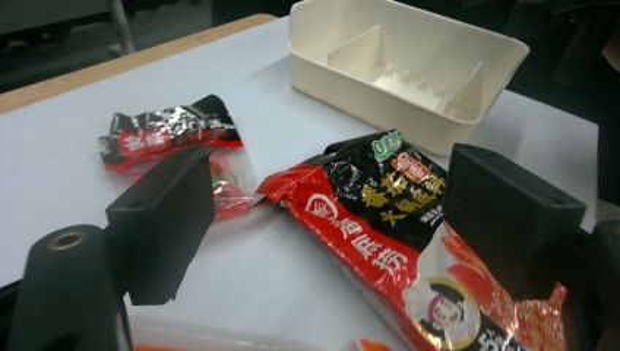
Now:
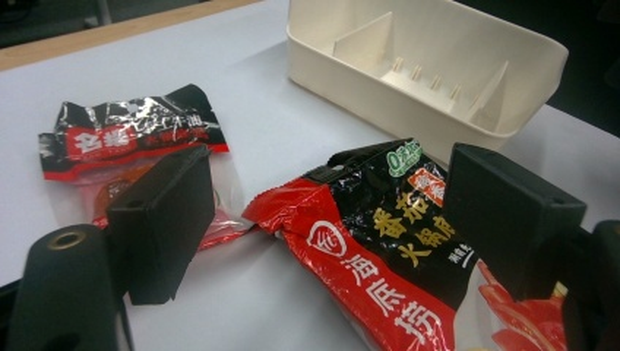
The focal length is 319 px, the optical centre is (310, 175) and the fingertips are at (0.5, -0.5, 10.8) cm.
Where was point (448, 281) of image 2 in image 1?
[417, 234]
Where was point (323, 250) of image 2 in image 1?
[319, 215]
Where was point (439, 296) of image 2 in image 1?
[409, 243]
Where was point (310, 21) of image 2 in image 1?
[309, 37]
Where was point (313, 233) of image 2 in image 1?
[310, 203]
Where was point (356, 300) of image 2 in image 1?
[342, 248]
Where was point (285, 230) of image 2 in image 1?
[288, 199]
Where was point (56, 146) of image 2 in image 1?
[111, 146]
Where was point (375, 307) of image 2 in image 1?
[357, 253]
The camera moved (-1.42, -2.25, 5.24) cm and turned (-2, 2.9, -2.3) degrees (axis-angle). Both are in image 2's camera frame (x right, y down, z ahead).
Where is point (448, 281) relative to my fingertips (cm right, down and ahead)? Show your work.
Match in image 1: (417, 234)
Lens distortion: small
Corrected for the turn = (417, 234) rotated by (2, -2.9, 2.3) degrees = (397, 226)
Shift in y = 226 - 281 = -55 px
Pixels from centre = 226 - 175 = 51 px
Depth = (focal length * move down - pixels from centre * move ahead) / shift = (319 * (-2.25) - 51 * 5.24) / (-55) = (-717.75 - 267.24) / (-55) = -984.99 / (-55) = 17.9 cm
Right of the camera = (x - centre x) * depth / focal length = (448 - 310) * 17.9 / 319 = 7.7 cm
Down from the camera = (y - centre y) * depth / focal length = (281 - 175) * 17.9 / 319 = 5.9 cm
Offset = (right, down, depth) - fingertips = (7.7, 5.9, 17.9) - (0.5, -0.5, 10.8) = (7.2, 6.4, 7.1) cm
If I closed now, would that point be between the fingertips? no
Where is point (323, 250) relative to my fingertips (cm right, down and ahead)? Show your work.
Match in image 1: (319, 215)
Lens distortion: small
Corrected for the turn = (319, 215) rotated by (2, -2.9, 2.3) degrees = (301, 204)
Shift in y = 204 - 250 = -46 px
Pixels from centre = 204 - 175 = 29 px
Depth = (focal length * move down - pixels from centre * move ahead) / shift = (319 * (-2.25) - 29 * 5.24) / (-46) = (-717.75 - 151.96) / (-46) = -869.71 / (-46) = 18.9 cm
Right of the camera = (x - centre x) * depth / focal length = (323 - 310) * 18.9 / 319 = 0.8 cm
Down from the camera = (y - centre y) * depth / focal length = (250 - 175) * 18.9 / 319 = 4.4 cm
Offset = (right, down, depth) - fingertips = (0.8, 4.4, 18.9) - (0.5, -0.5, 10.8) = (0.3, 4.9, 8.1) cm
If I closed now, would that point be between the fingertips? no
